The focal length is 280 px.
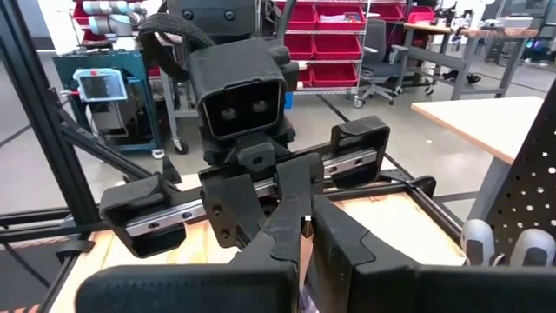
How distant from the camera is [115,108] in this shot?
85.92 inches

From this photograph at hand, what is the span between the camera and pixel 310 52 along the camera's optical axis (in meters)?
3.286

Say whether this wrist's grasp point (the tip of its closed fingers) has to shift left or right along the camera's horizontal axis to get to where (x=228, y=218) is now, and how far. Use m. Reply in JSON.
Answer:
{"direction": "left", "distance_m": 0.039}

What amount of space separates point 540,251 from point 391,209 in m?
0.378

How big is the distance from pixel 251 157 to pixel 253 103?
32mm

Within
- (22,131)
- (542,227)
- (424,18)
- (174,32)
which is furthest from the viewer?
(424,18)

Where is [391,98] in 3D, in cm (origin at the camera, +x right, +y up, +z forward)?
(146.8, 77.4, 364.9)

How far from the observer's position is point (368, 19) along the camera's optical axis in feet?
11.001

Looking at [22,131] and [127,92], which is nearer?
[127,92]

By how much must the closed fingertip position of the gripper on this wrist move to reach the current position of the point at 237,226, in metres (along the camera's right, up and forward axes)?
(-0.034, -0.020, 0.049)

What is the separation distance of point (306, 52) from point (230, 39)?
3.328m

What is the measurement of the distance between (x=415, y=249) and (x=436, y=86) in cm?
409.6

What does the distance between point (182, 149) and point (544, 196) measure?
235.2cm

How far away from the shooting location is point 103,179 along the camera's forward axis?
210.2 cm

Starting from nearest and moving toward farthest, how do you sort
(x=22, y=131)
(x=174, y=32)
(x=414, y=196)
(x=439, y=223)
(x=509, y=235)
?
(x=174, y=32) < (x=509, y=235) < (x=439, y=223) < (x=414, y=196) < (x=22, y=131)

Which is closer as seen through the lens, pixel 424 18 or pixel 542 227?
pixel 542 227

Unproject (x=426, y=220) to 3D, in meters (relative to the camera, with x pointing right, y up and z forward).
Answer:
(0.322, -0.137, 0.610)

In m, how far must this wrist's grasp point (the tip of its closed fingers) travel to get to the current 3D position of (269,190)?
0.068

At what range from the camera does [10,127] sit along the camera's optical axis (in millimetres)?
2939

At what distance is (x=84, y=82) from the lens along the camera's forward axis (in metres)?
1.959

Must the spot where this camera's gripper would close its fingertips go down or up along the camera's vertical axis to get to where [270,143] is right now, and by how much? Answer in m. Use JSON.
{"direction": "up", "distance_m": 0.027}

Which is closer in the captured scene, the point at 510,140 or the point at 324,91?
the point at 510,140

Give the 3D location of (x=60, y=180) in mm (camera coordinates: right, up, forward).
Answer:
(-398, -41, 504)

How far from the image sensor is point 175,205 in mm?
173

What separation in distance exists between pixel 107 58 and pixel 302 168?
2286 millimetres

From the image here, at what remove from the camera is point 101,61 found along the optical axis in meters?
1.964

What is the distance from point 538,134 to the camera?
0.990 feet
